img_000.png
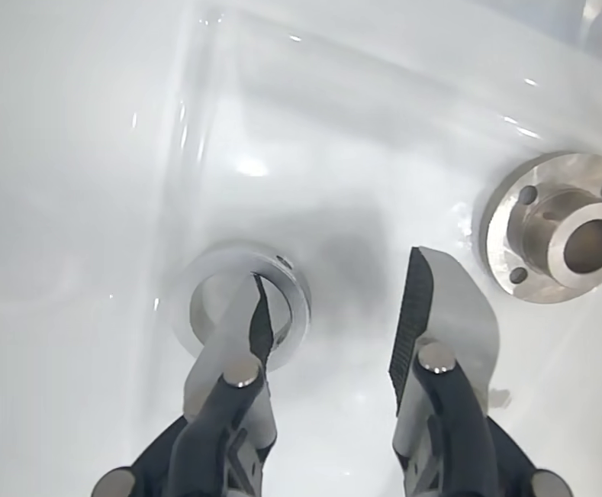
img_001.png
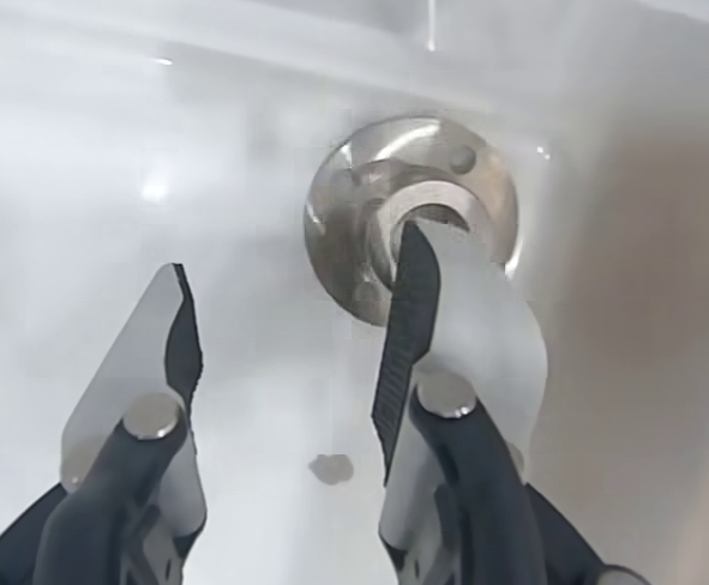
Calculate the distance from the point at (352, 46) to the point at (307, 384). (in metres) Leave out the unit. 0.100
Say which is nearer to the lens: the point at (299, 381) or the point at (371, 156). point at (371, 156)
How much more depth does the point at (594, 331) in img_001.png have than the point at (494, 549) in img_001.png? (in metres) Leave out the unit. 0.109
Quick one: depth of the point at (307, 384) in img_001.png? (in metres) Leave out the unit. 0.180
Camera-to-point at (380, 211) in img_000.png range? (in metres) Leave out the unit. 0.141
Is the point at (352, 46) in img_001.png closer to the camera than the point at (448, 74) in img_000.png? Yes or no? No.
